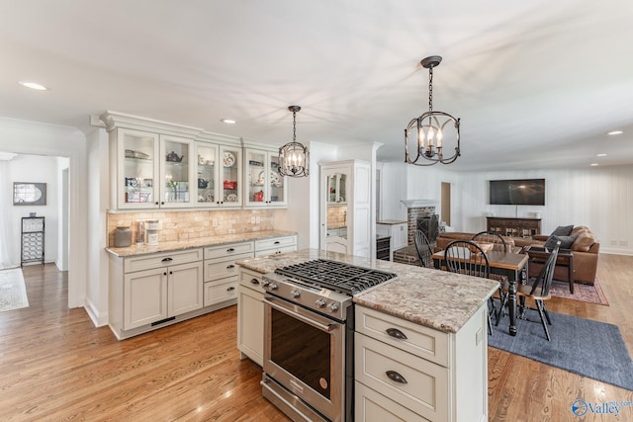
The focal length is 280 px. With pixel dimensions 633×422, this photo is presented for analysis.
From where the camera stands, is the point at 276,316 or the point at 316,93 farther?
the point at 316,93

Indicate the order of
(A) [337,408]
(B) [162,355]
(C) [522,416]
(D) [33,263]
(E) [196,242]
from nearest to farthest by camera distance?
1. (A) [337,408]
2. (C) [522,416]
3. (B) [162,355]
4. (E) [196,242]
5. (D) [33,263]

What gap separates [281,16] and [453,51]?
1076mm

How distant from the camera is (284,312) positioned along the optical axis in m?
1.99

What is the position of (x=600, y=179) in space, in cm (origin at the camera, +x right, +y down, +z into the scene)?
(800, -89, 799)

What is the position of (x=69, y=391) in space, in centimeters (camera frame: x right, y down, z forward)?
(-192, 141, 221)

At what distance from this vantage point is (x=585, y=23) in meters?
1.48

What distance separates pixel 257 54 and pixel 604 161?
8.97 metres

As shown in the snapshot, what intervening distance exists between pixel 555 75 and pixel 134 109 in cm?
370

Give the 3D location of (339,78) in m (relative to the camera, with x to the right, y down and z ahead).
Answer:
(0.18, -1.00, 2.14)

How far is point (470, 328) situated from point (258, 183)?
3.66 meters

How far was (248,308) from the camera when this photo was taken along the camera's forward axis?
2500 millimetres

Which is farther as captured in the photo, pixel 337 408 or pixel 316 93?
pixel 316 93

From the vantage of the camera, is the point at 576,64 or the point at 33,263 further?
the point at 33,263

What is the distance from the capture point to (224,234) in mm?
4375

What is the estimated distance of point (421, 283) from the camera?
1.91 metres

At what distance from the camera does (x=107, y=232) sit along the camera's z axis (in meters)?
3.34

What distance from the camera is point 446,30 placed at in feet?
4.99

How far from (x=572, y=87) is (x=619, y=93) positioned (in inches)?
21.5

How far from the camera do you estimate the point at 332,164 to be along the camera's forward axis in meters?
4.36

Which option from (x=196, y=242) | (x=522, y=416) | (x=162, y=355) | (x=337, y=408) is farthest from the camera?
(x=196, y=242)

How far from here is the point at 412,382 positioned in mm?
1408

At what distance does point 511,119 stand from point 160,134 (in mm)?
4152
